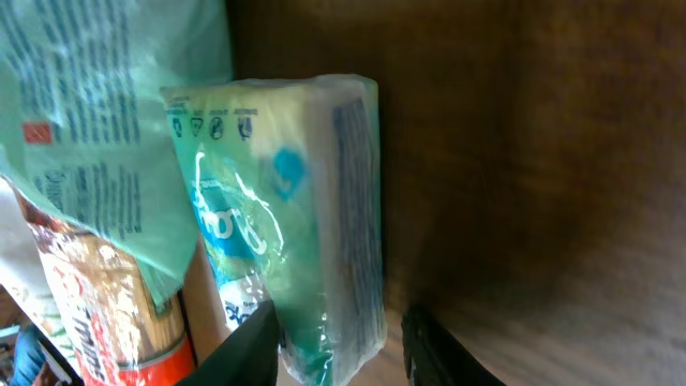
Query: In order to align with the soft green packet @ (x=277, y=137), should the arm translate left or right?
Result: left
